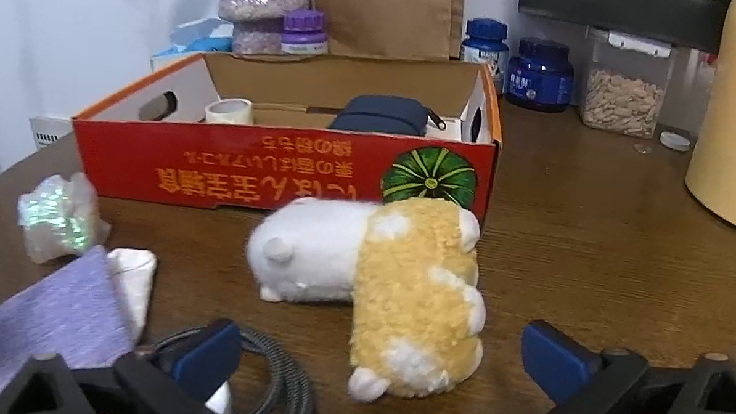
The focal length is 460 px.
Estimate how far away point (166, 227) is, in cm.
30.5
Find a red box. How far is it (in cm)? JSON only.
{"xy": [147, 142], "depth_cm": 30.0}
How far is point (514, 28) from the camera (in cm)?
58.5
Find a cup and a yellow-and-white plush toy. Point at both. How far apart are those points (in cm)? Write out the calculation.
Cup: at (226, 111), depth ≈ 46.8 cm
Yellow-and-white plush toy: at (418, 326), depth ≈ 17.4 cm
Difference in the image plane ≈ 24.1 cm
Depth difference = 46.8 - 17.4 = 29.4 cm
Distance = √(difference in the image plane² + depth difference²) = √(24.1² + 29.4²) = 38.0 cm
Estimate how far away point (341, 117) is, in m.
0.347
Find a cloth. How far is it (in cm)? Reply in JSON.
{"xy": [75, 315], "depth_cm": 19.7}
